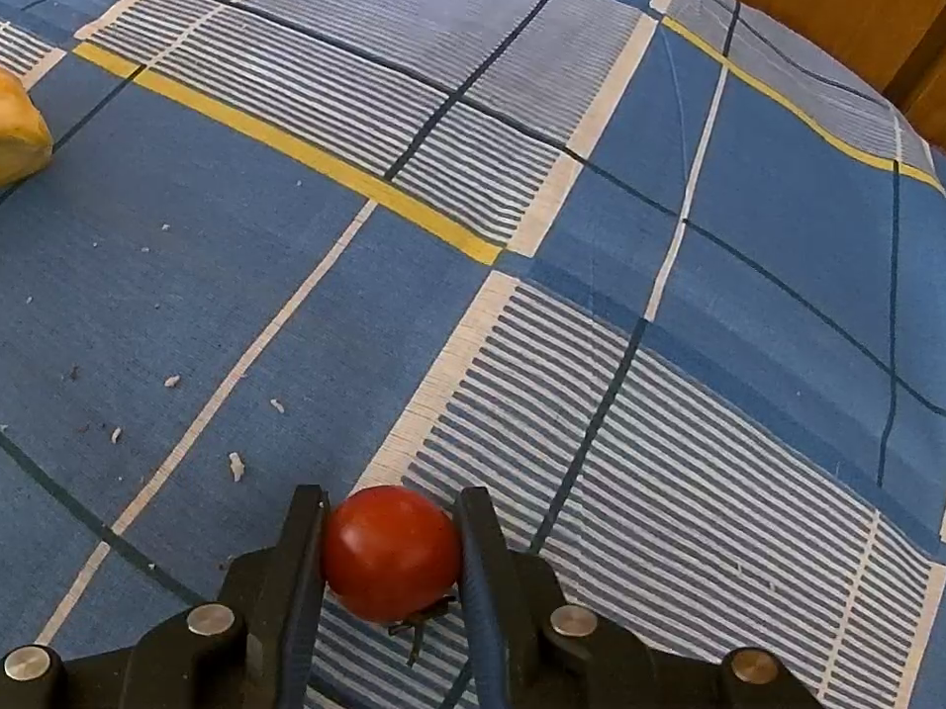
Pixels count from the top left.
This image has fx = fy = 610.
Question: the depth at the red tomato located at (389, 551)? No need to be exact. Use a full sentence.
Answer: Along the camera's viewing axis, the red tomato located at (389, 551) is 10 centimetres out.

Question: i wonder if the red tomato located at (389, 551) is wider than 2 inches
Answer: No.

